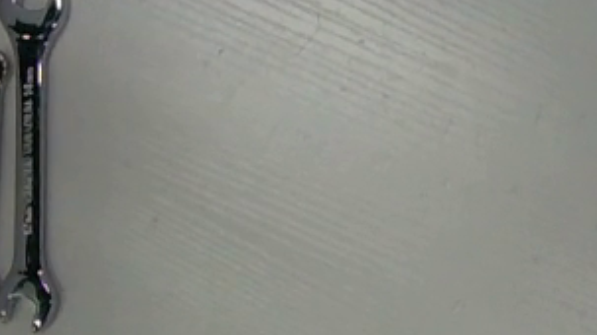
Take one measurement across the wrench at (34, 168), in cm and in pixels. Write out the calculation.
Actual size ≈ 13.4 cm
Endpoints: (34, 10), (34, 330)
Apparent size = 330 - 10 = 320 px
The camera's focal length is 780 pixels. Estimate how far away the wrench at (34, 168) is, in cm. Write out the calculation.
Depth = focal length · actual size / apparent size = 780 · 13.4 / 320 = 32.7 cm
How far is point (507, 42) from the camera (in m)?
0.311
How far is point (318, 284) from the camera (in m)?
0.312
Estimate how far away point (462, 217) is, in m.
0.309
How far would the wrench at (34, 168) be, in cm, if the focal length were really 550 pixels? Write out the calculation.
Depth = focal length · actual size / apparent size = 550 · 13.4 / 320 = 23.0 cm
